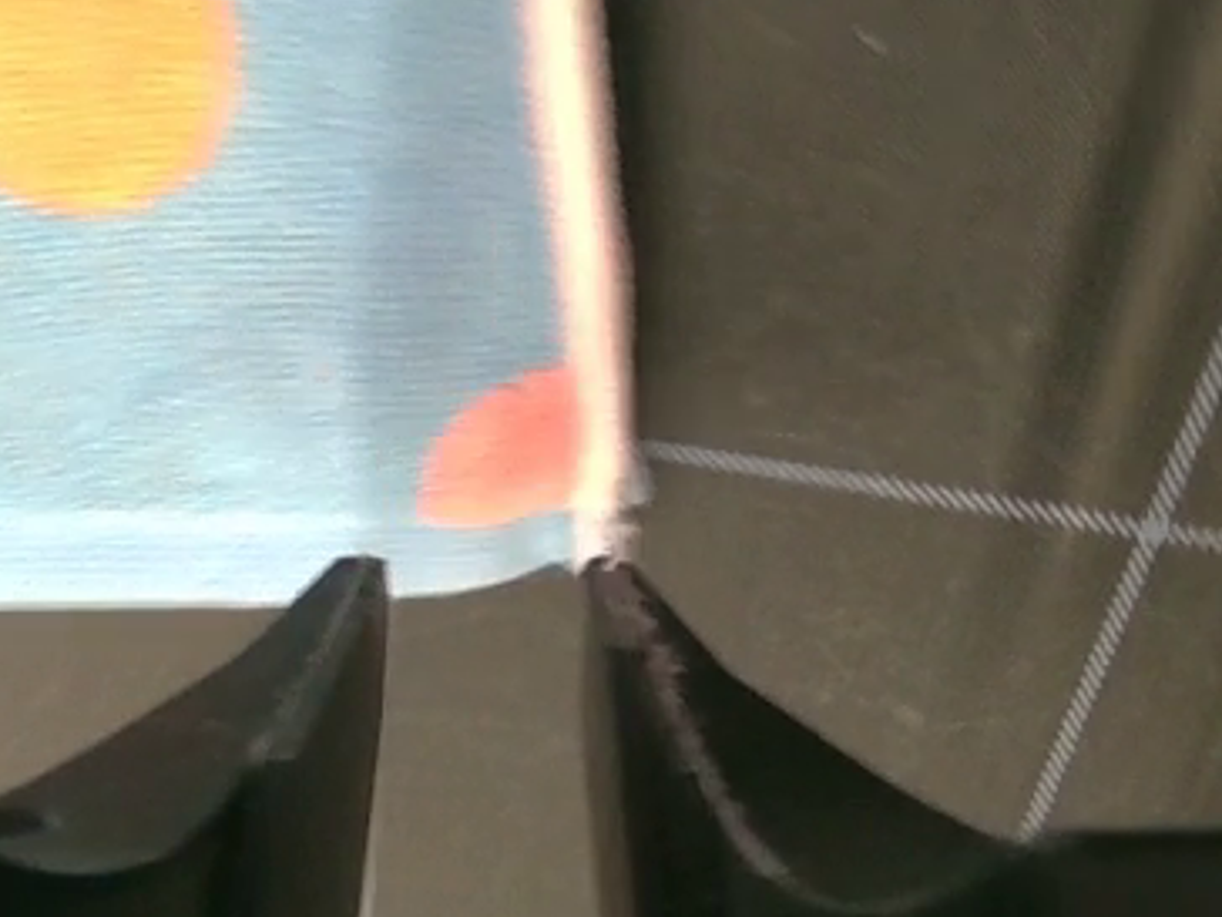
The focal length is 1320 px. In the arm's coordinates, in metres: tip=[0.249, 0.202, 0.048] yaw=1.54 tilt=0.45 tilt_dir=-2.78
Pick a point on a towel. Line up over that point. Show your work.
Towel: pixel (15, 159)
Where the gripper would land: (523, 468)
Offset right in the picture ≈ -0.066 m
Offset up in the picture ≈ 0.040 m
Picture right, in the arm's axes = (cos(yaw), sin(yaw)) = (cos(1.54), sin(1.54)) = (0.031, 1.000)
Picture up, in the arm's axes = (-sin(yaw), cos(yaw)) = (-1.000, 0.031)
Move = offset right * picture right + offset up * picture up = -0.066 * (0.031, 1.000) + 0.040 * (-1.000, 0.031) = (-0.042, -0.065) m
Target = tip + move = (0.249, 0.202) + (-0.042, -0.065) = (0.207, 0.137) m
Length of the move = sqrt((-0.042)^2 + (-0.065)^2) = 0.077 m
Lined up to begin with (within 0.02 m)? 0.077 >= 0.02, so no
